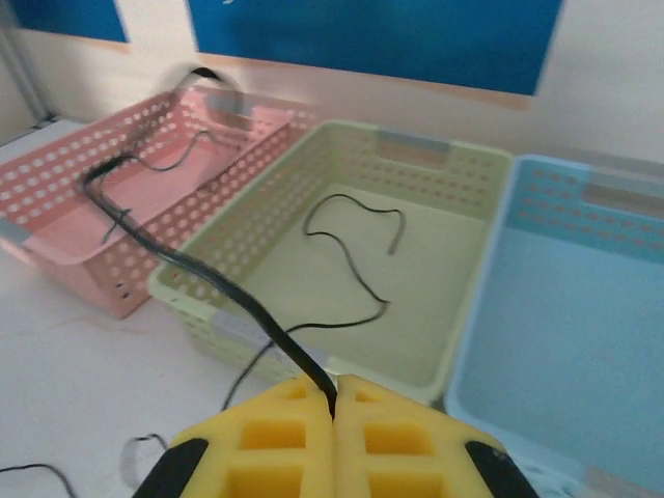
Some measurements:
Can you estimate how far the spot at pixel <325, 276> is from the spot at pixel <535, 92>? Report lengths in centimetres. 27 cm.
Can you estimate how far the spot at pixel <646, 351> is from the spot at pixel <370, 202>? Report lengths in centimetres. 29 cm.
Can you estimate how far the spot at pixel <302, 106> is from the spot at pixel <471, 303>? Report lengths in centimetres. 36 cm.
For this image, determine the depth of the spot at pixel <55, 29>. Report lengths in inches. 25 in.
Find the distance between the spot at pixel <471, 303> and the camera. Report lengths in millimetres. 254 mm.
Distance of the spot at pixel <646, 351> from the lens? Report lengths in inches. 12 in.
